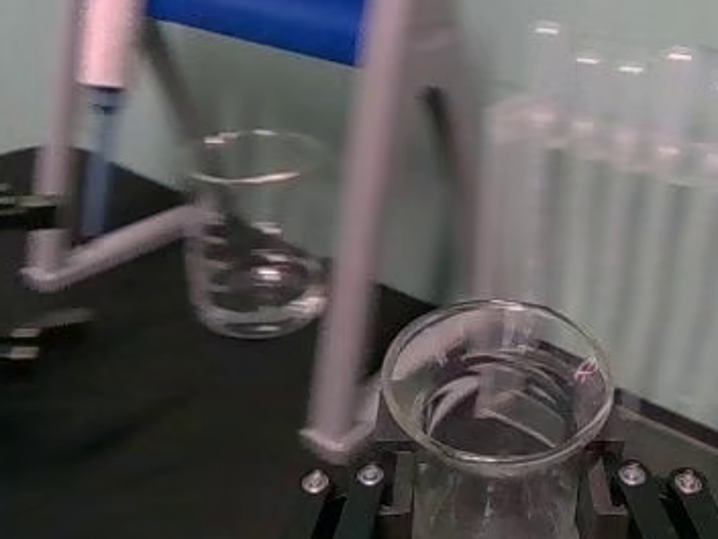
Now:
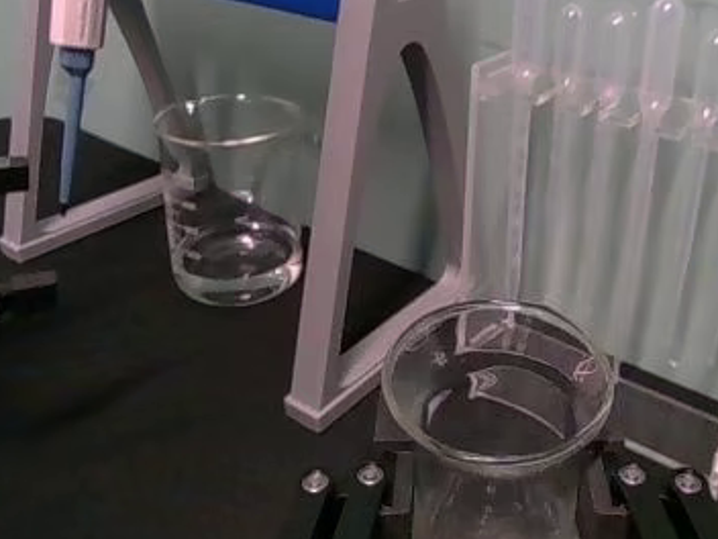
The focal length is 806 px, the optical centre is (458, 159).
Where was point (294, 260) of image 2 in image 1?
[316, 292]
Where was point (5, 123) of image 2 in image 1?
[32, 152]
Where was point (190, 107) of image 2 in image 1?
[216, 142]
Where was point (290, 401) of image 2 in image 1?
[307, 433]
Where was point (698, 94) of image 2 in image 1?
[711, 140]
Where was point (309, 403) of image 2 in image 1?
[325, 433]
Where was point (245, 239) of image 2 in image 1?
[268, 272]
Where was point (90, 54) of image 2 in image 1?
[119, 91]
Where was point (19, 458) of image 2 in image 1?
[48, 486]
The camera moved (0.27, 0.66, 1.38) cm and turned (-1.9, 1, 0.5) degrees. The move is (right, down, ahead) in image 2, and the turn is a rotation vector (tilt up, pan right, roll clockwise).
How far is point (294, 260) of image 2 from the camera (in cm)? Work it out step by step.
Same point in image 1: (316, 292)
Lens distortion: small
With the camera's turn undone = (316, 292) rotated by (1.9, -1, -0.5) degrees = (303, 266)
Parallax in x = 303 - 294 = 9 px, too small to triangulate
Estimated depth ≈ 54.7 cm
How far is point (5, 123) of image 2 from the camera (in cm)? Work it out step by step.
Same point in image 1: (32, 152)
Lens distortion: small
With the camera's turn undone = (32, 152) rotated by (1.9, -1, -0.5) degrees = (13, 129)
Parallax in x = 13 - 5 = 8 px, too small to triangulate
Estimated depth ≈ 78.4 cm
